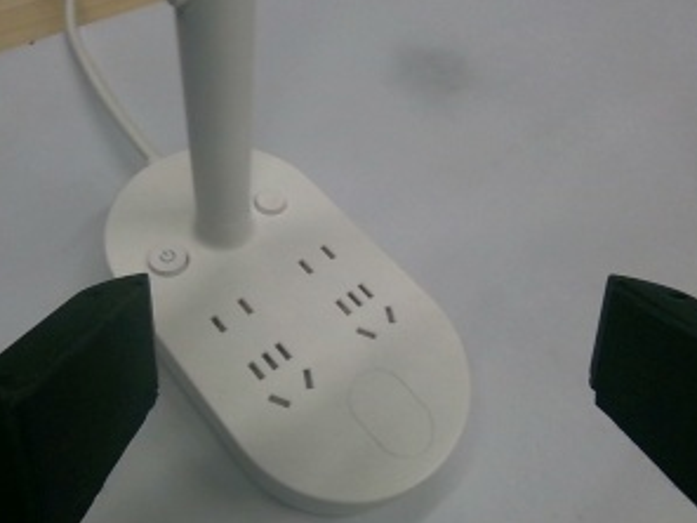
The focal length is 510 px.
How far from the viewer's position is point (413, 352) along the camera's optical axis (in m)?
0.205

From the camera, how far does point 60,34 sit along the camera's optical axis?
1.027ft

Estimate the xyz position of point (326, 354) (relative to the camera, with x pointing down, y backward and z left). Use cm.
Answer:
(3.6, -19.6, 0.9)

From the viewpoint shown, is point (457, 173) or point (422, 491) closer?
point (422, 491)

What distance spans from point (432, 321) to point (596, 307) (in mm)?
112

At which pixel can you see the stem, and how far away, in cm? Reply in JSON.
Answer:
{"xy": [217, 111], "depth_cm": 15.6}

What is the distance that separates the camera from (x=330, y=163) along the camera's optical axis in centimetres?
29.4

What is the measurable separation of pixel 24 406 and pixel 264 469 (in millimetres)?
123

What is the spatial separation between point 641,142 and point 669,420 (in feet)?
1.065

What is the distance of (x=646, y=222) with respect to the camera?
12.27 inches

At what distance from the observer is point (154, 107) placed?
0.294 m

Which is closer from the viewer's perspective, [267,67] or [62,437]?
[62,437]

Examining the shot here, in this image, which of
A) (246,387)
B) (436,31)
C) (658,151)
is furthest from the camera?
(436,31)

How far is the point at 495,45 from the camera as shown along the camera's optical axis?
0.384m

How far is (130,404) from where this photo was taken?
85mm

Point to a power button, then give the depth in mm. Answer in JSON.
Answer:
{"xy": [170, 260], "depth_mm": 204}

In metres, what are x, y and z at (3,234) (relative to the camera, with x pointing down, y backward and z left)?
(-0.013, -0.234, 0.164)

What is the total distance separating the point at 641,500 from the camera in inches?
8.72

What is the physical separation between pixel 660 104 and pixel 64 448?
430 mm
